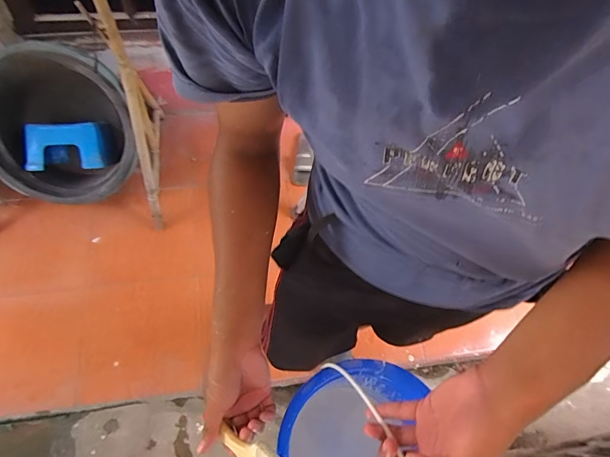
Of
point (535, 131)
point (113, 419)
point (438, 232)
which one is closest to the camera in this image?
point (535, 131)

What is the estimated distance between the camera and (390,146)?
25.1 centimetres

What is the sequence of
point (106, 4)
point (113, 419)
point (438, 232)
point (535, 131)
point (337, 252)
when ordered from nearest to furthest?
point (535, 131), point (438, 232), point (337, 252), point (106, 4), point (113, 419)

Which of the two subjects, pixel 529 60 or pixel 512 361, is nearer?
pixel 529 60

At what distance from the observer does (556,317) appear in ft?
1.180

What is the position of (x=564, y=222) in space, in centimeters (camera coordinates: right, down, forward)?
(16.1, -0.4, 25.4)

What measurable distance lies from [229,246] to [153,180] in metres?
0.995

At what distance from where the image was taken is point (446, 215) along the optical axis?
29.9 cm

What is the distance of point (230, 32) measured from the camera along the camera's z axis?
25.6 cm

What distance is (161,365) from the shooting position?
4.202 feet

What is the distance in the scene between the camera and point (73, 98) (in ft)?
4.042

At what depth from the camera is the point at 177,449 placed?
3.888ft

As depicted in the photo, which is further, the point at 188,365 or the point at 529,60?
the point at 188,365

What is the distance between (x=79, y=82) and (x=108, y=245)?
0.578 metres

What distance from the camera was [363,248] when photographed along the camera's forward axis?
1.558ft

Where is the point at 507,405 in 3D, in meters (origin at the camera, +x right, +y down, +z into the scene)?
(0.167, 0.147, 0.336)

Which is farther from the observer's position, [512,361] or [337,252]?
[337,252]

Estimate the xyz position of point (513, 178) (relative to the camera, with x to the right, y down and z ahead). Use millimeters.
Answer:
(124, -30, 241)

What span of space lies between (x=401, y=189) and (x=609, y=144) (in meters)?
0.120

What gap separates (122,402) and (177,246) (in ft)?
1.815

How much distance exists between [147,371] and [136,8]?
1.233m

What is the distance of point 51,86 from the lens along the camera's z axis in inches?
45.27

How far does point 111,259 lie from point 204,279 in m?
0.352
